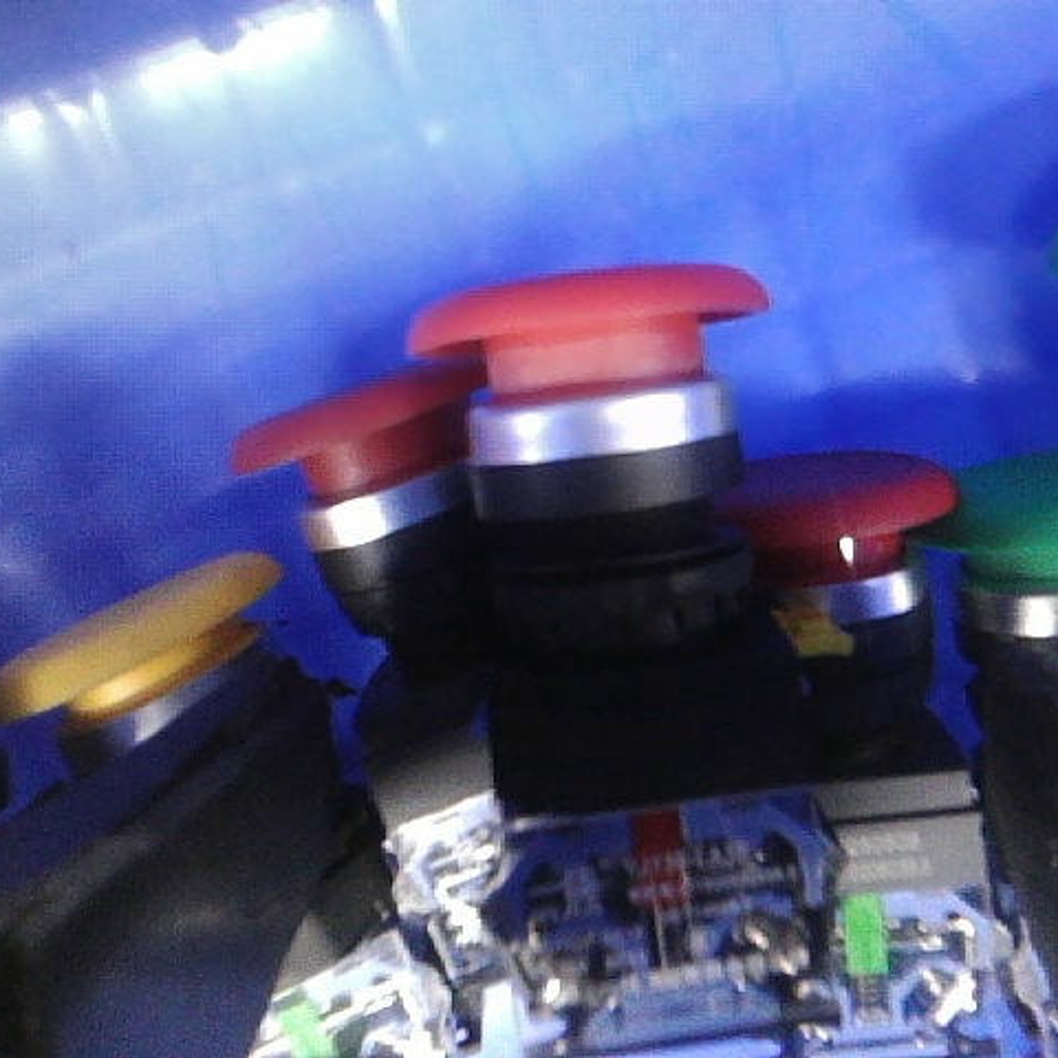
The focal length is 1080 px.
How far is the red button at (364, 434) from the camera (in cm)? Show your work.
Physical size ≈ 1.2 cm
Edges: (348, 391), (384, 486)
Size in pixels = sqrt((384 - 348)^2 + (486 - 391)^2) = 102 px
Depth = focal length * physical size / size in pixels = 1080 * 1.2 / 102 = 12.7 cm
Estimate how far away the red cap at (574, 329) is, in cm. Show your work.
Physical size ≈ 3.5 cm
Edges: (411, 346), (755, 312)
Size in pixels = sqrt((755 - 411)^2 + (346 - 312)^2) = 346 px
Depth = focal length * physical size / size in pixels = 1080 * 3.5 / 346 = 10.9 cm
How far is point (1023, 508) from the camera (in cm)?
13.3
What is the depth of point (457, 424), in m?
0.13
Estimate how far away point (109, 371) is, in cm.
14.9
